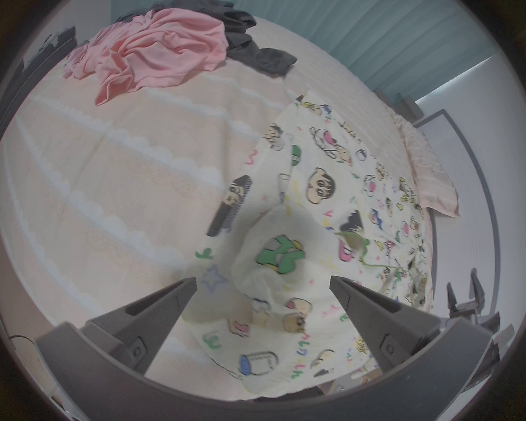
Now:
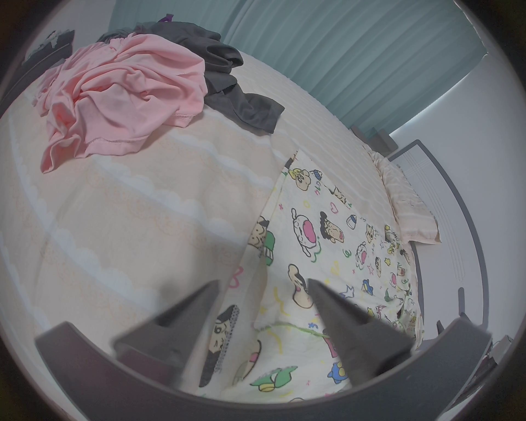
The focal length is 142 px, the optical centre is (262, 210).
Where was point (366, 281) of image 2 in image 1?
[375, 212]
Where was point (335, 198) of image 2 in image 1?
[345, 131]
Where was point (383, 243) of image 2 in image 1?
[396, 189]
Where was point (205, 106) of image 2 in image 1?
[227, 57]
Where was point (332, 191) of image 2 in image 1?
[342, 125]
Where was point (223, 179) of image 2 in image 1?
[244, 100]
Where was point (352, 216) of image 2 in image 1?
[362, 151]
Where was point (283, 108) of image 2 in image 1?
[295, 59]
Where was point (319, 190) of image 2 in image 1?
[329, 120]
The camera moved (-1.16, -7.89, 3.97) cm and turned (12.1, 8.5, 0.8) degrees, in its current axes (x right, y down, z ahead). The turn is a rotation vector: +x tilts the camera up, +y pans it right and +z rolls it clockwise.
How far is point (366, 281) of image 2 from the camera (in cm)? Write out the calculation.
In image 1: (375, 212)
Lens distortion: too large to triangulate
Depth by eye ≈ 20.0 cm
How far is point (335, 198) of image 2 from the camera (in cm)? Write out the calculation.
In image 1: (345, 131)
Lens distortion: too large to triangulate
Depth by eye ≈ 23.6 cm
